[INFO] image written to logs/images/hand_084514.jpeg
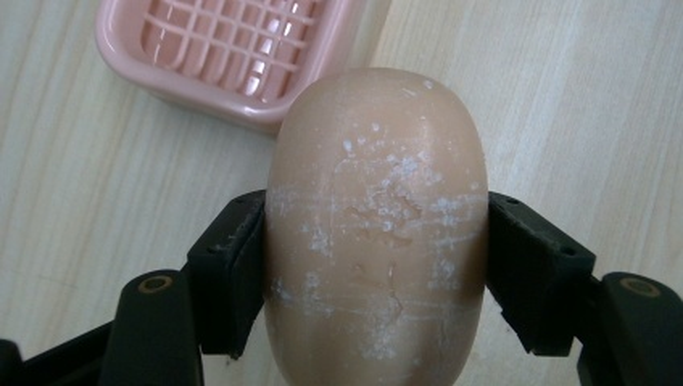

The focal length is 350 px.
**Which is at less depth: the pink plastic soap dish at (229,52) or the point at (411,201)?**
The point at (411,201) is closest.

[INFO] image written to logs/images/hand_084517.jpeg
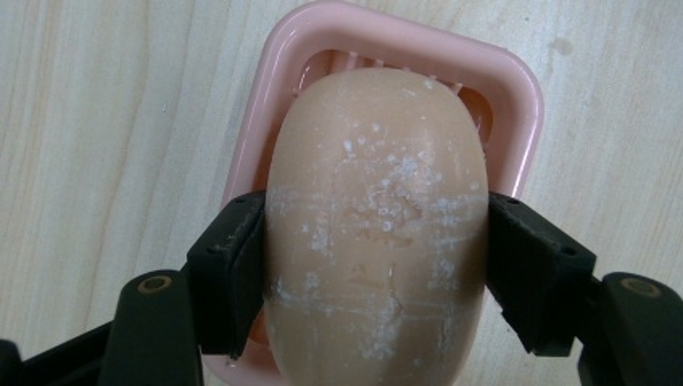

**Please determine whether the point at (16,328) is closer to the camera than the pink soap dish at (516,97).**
no

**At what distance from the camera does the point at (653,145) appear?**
Somewhere near 0.132 m.

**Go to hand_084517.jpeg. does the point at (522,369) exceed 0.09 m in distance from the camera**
yes

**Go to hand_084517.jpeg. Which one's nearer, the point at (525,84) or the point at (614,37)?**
The point at (525,84), I think.

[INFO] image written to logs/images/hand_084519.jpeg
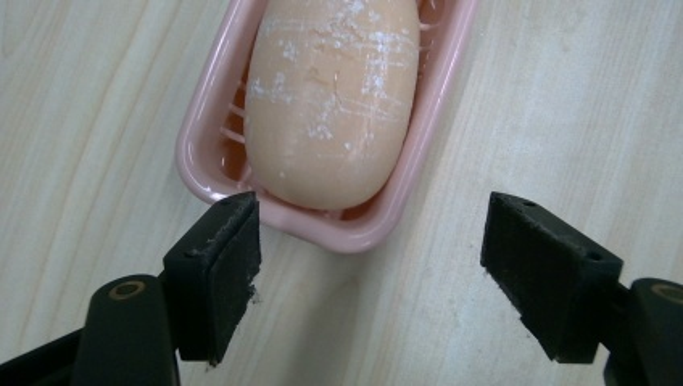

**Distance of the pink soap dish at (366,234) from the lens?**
0.119 m or so.

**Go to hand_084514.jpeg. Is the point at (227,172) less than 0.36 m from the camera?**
yes

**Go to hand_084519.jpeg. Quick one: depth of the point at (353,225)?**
Somewhere near 0.121 m.

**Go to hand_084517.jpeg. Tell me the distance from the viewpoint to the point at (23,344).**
I'd estimate 0.142 m.

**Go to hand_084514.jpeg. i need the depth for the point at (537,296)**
It's roughly 0.071 m from the lens.

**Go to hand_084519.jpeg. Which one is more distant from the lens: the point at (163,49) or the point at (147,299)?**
The point at (163,49), by depth.

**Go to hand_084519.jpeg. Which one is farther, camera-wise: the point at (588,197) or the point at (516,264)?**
My answer is the point at (588,197).

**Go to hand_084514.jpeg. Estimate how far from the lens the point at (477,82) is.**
Roughly 0.152 m.

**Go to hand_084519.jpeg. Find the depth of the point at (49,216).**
The depth is 0.155 m.

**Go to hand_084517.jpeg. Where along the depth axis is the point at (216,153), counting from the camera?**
It's roughly 0.133 m from the lens.

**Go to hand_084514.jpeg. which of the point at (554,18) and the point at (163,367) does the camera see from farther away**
The point at (554,18) is farther.

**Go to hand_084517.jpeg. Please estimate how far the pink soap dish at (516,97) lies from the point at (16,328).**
It comes to 0.205 m.

